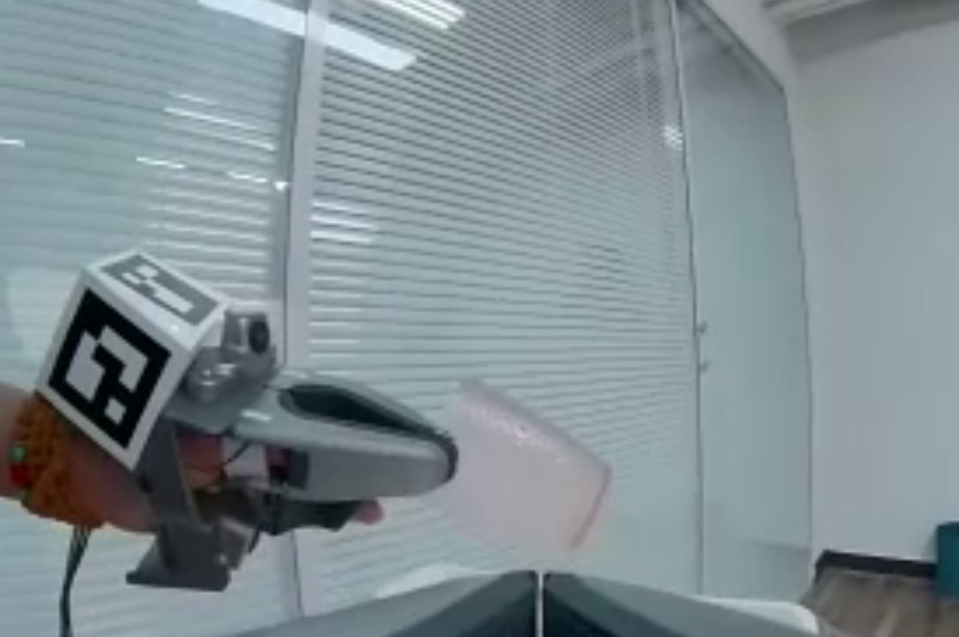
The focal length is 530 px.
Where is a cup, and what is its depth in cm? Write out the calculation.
Position in the image: (537, 470)
Edges: (455, 442), (593, 524)
Span in the image = sqrt((593 - 455)^2 + (524 - 442)^2) = 161 px
Real span ≈ 8.6 cm
Distance = focal length * real span / span in the image = 530 * 8.6 / 161 = 28.3 cm
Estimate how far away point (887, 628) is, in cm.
167.7
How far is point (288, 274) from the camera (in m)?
0.66
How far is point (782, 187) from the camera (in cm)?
209.8
